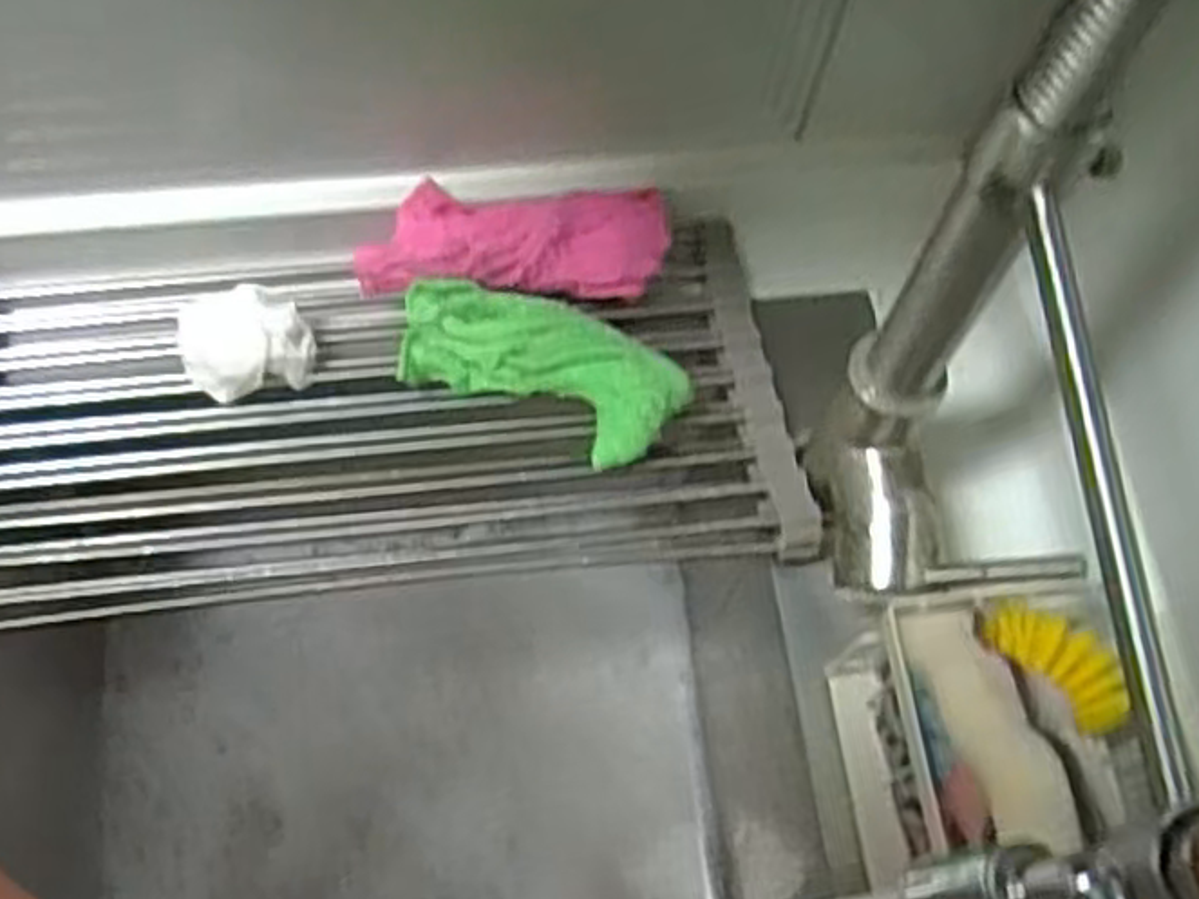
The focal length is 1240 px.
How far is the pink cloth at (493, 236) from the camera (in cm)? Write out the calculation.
Endpoints: (354, 251), (664, 257)
True size ~ 14.2 cm
Size in the image = sqrt((664 - 354)**2 + (257 - 251)**2) = 310 px
Depth = focal length * true size / size in the image = 1240 * 14.2 / 310 = 56.8 cm
